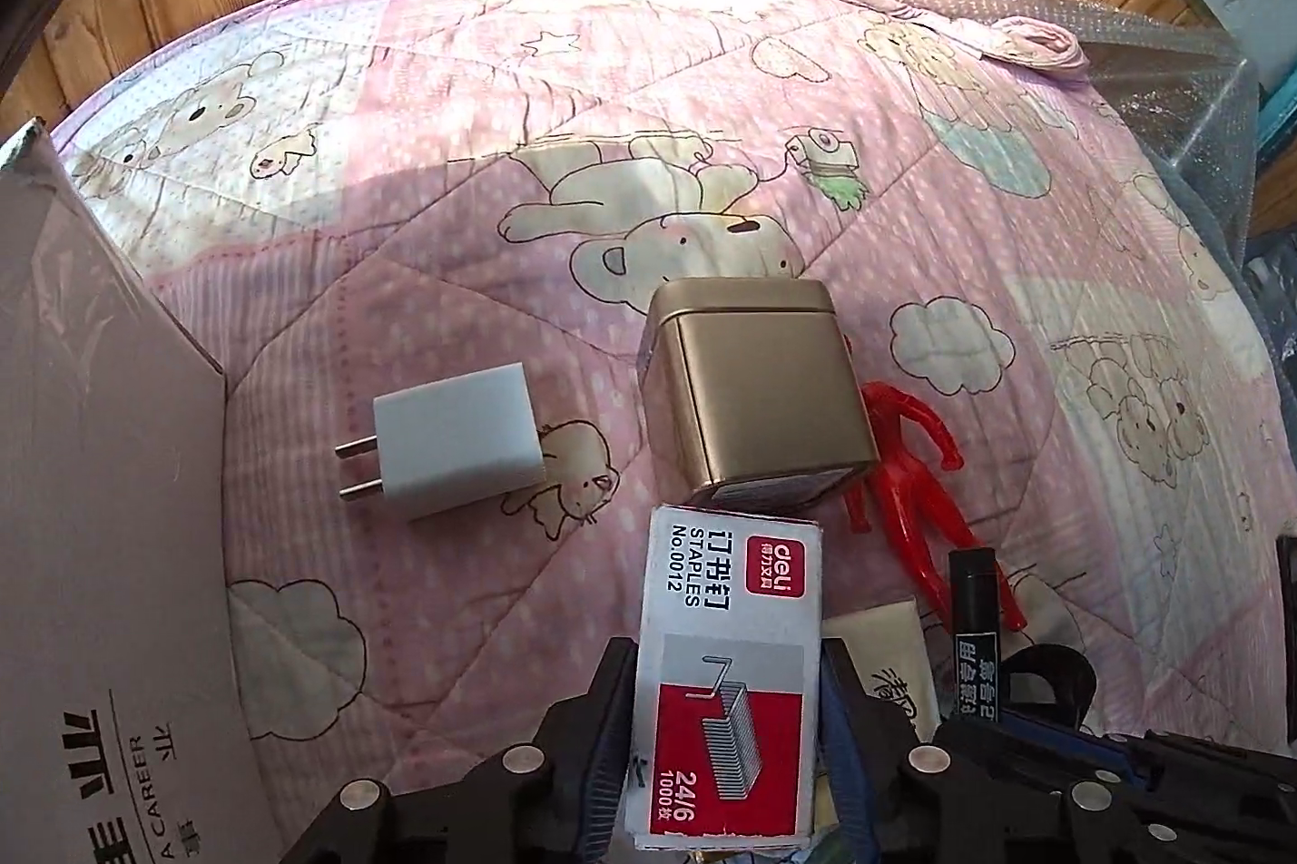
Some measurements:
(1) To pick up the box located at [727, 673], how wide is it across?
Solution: That'd be about 3.6 cm.
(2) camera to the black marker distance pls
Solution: The black marker sits about 13.9 cm away.
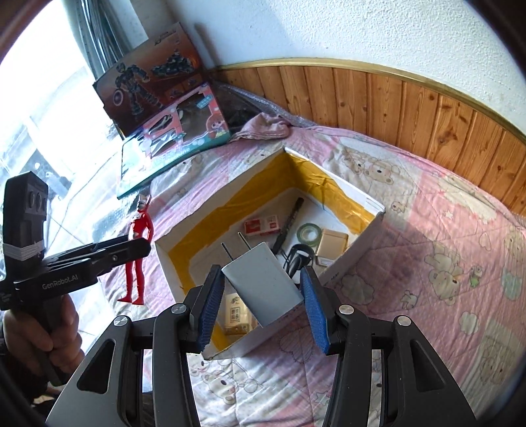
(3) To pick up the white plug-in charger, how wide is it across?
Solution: That'd be about 2.9 cm.
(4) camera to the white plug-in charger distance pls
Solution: The white plug-in charger sits about 10.9 cm away.
